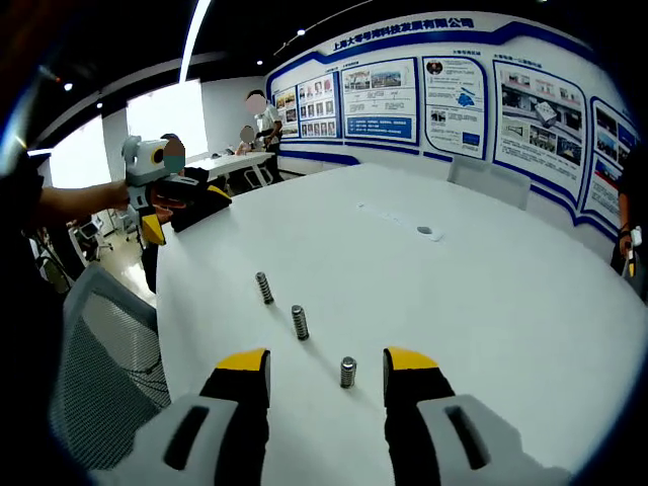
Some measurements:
Weighing the point at (321, 137) against the point at (347, 235) for camera distance, the nearer is the point at (347, 235).
Weighing the point at (222, 328) against the point at (422, 284) for camera distance, the nearer is the point at (222, 328).
Weighing the point at (383, 129) against the point at (237, 217) for camera distance, the nearer is the point at (237, 217).
Along the camera's viewing axis, the point at (197, 327) is 27.5cm out.
distance from the point at (222, 328) to the point at (422, 284) is roughly 33.2cm
